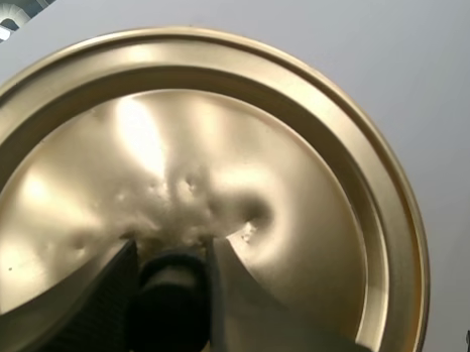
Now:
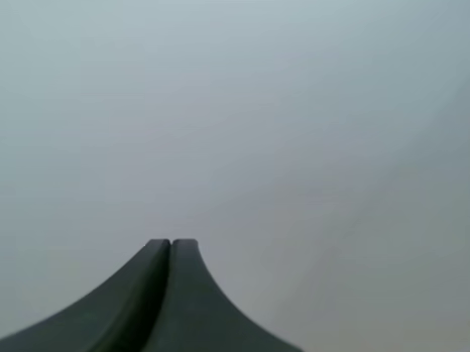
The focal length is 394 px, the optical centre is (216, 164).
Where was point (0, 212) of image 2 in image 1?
out of view
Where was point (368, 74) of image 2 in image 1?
[426, 142]
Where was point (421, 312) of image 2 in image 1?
out of view
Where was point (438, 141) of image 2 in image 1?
out of view
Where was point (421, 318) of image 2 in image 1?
out of view
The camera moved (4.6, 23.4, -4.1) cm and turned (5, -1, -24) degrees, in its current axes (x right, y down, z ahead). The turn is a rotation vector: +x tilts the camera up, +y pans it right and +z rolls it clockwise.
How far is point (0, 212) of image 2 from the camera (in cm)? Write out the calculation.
Match in image 1: out of view, so can't triangulate
Estimated depth ≈ 49.5 cm
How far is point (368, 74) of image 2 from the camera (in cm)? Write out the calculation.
Match in image 1: (426, 142)
Lens distortion: small
Corrected for the turn = (426, 142) rotated by (-5, 1, 24) degrees = (420, 266)
Shift in y = 266 − 74 = 192 px
Pixels from centre = 266 − 164 = 102 px
Depth = (focal length × move down − pixels from centre × move ahead) ÷ shift = (394 × 23.4 − 102 × (-4.1)) ÷ 192 = (9219.6 − (-418.2)) ÷ 192 = 9637.8 ÷ 192 = 50.2 cm
